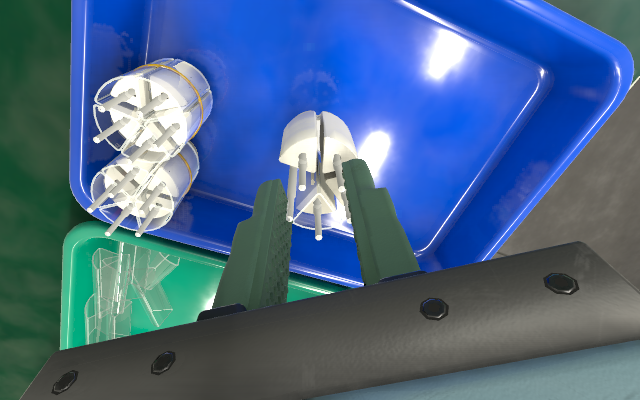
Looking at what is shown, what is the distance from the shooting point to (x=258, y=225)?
0.118 meters

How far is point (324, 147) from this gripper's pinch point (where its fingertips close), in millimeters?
20

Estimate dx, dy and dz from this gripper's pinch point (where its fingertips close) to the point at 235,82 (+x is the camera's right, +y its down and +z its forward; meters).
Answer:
(-0.053, -0.071, 0.066)

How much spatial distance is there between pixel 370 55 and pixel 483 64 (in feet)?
0.244

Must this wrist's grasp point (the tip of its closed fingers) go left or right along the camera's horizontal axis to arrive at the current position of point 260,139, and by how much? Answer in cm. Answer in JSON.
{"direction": "left", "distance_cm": 4.1}

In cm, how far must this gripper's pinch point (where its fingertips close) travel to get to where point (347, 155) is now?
2.2

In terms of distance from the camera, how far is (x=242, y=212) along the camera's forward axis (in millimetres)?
262

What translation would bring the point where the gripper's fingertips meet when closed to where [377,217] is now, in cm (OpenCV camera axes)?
(2.0, 1.1, -4.8)

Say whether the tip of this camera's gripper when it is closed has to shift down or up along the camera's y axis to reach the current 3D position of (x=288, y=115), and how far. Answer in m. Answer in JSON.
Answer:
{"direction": "up", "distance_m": 0.053}

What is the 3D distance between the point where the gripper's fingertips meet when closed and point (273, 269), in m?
0.055

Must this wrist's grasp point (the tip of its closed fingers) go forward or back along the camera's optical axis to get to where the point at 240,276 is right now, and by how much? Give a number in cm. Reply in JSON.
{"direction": "back", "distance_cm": 5.5}

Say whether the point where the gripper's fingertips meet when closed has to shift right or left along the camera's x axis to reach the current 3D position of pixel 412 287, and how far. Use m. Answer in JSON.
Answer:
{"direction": "right", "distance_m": 0.019}

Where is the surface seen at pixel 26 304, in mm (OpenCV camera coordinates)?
(-290, 103, 332)

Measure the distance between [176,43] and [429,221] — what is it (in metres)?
0.226

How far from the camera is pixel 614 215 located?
1218 millimetres

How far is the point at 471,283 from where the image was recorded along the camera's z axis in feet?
0.196

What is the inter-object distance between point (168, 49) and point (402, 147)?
168 millimetres

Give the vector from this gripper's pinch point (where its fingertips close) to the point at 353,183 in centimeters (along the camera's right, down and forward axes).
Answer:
(1.4, -0.1, -2.5)

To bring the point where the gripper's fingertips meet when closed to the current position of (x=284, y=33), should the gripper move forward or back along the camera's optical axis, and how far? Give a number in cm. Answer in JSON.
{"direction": "forward", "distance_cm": 5.2}

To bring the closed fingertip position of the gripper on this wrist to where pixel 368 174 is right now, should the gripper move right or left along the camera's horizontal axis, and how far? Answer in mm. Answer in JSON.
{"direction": "right", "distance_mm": 21}
